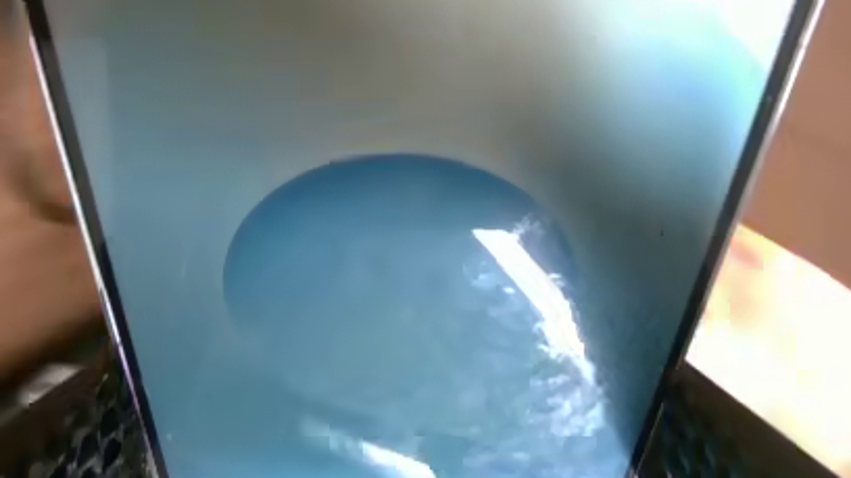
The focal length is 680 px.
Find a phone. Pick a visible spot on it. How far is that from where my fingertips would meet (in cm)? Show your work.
Where the fingertips would meet: at (390, 384), depth ≈ 9.5 cm
Phone: at (418, 80), depth ≈ 6.9 cm
Forward = object depth - fingertip depth = 6.9 - 9.5 = -2.6 cm
Right of the fingertips ≈ 0.3 cm
Down from the fingertips ≈ -4.0 cm
Straight-line distance = sqrt(forward^2 + right^2 + down^2) = sqrt((-2.6)^2 + 0.3^2 + (-4.0)^2) = 4.8 cm
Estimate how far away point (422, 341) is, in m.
0.086
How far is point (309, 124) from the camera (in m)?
0.071
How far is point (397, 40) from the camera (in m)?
0.067
